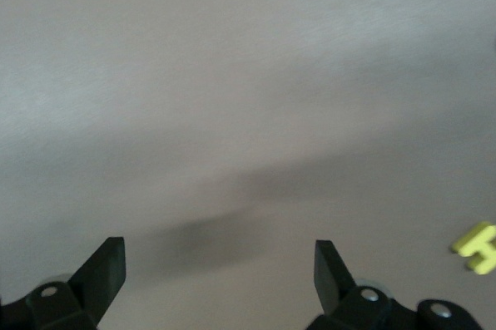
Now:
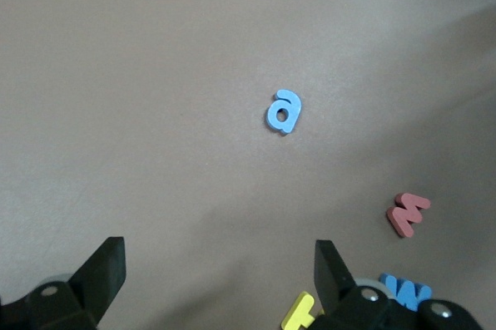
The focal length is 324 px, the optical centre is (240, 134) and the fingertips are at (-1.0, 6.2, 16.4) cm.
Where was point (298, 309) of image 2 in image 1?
[479, 236]
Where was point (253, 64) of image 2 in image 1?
out of view
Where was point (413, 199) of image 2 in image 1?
out of view
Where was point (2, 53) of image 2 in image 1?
out of view
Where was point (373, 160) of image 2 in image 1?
out of view
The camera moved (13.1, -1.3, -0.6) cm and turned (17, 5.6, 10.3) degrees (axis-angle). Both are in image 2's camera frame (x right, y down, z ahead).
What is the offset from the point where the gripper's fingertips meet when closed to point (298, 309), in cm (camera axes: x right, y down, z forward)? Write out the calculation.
Same point in image 1: (479, 236)
Lens distortion: small
Without the rotation = (479, 236) rotated by (-17, -5.6, -10.3) degrees = (482, 296)
Shift in x = 482 - 298 = 184 px
Pixels from centre = 482 - 240 = 242 px
Depth = (focal length * move right - pixels from centre * move ahead) / shift = (324 * 13.1 - 242 * (-0.6)) / 184 = (4244.4 - (-145.2)) / 184 = 4389.6 / 184 = 23.9 cm
Right of the camera ≈ 4.3 cm
Down from the camera ≈ 13.2 cm
From the fingertips = (right, down, depth) - fingertips = (4.3, 13.2, 23.9) - (-1.0, 6.2, 16.4) = (5.3, 7.0, 7.5) cm
Is that point where the fingertips would close? no
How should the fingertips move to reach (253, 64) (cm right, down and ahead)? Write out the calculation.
Same point in image 1: out of view, so can't triangulate
Depth by eye ≈ 26.8 cm
Right of the camera = (x - centre x) * depth / focal length = (253 - 240) * 26.8 / 324 = 1.1 cm
Down from the camera = (y - centre y) * depth / focal length = (64 - 134) * 26.8 / 324 = -5.8 cm
From the fingertips = (right, down, depth) - fingertips = (1.1, -5.8, 26.8) - (-1.0, 6.2, 16.4) = (2.1, -12.0, 10.4) cm
Is that point where the fingertips would close? no
